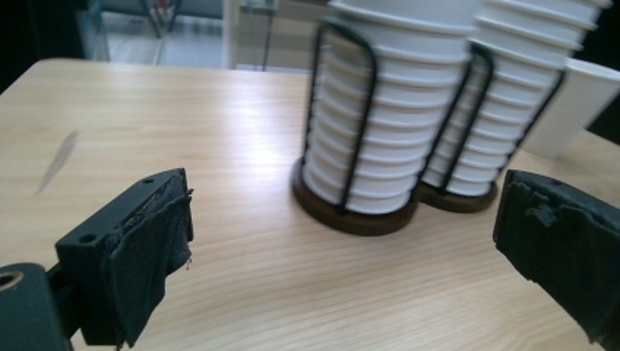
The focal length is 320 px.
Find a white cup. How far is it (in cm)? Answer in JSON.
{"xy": [587, 92], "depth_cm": 35.5}
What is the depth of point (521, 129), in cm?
25.0
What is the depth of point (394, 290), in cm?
19.4
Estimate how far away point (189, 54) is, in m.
2.70
